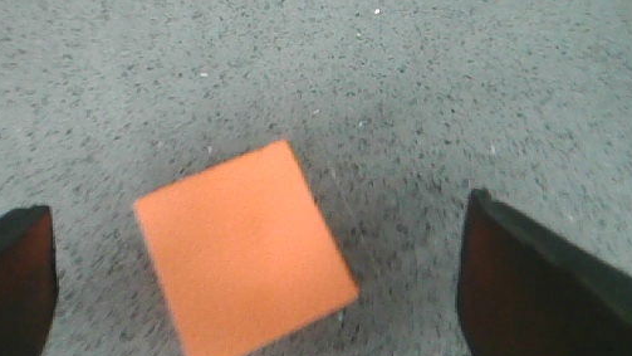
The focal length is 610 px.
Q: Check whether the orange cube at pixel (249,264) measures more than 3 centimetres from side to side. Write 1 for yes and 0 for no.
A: 1
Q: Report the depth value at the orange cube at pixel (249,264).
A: approximately 20.3 centimetres
